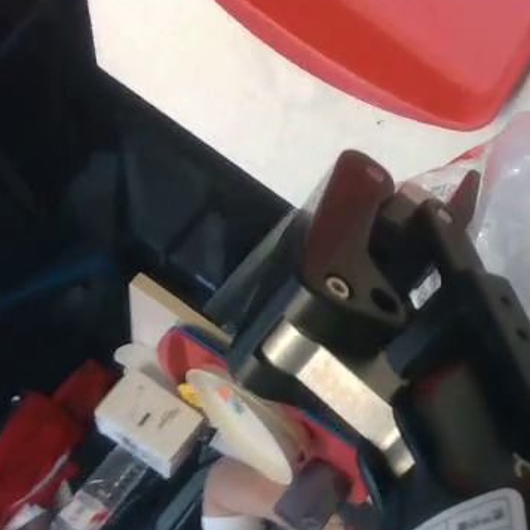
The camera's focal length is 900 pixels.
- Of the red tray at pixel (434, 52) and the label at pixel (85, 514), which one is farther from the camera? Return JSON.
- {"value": "label"}
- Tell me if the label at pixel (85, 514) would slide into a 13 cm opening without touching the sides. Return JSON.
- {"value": true}
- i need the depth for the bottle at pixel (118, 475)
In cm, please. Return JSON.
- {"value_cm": 152.0}
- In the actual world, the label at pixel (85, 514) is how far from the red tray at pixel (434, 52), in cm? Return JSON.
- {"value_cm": 120.8}
